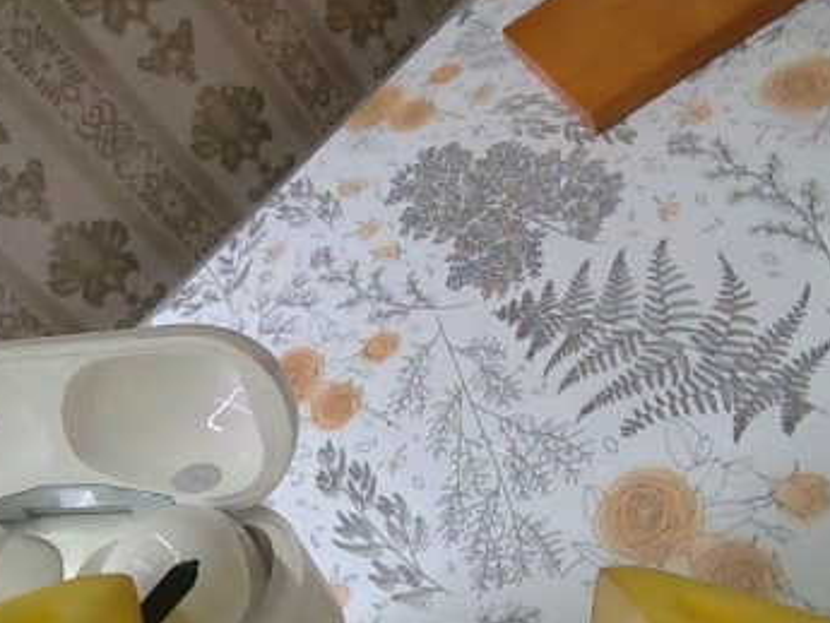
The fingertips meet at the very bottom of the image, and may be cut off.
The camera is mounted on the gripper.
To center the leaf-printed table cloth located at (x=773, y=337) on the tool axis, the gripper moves 0.174 m to the right and 0.122 m down.
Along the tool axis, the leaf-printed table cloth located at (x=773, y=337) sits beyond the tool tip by 0.266 m.
